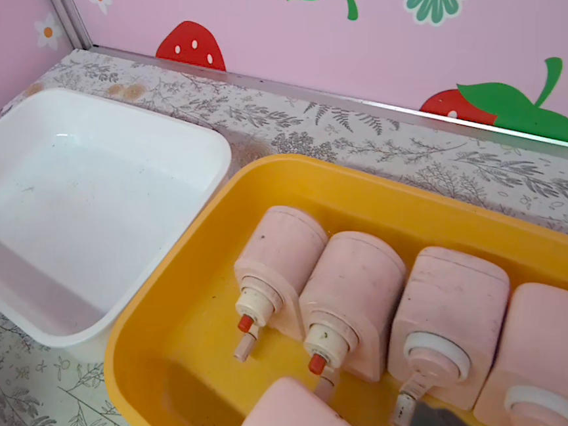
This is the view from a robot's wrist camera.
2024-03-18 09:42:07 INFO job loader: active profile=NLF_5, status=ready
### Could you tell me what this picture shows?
Several pink bottles lie in a yellow tray beside an empty white one, on a patterned surface in front of a pink panel with strawberries on it.

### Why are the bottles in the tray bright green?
They're pink, not green.

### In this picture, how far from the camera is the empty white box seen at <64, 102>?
Around 555 mm.

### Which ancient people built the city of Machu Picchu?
The Inca

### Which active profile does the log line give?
The active profile is NLF_5.

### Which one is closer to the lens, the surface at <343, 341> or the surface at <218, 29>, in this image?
The surface at <343, 341>, I think.

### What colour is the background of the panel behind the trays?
The panel's background is pink.

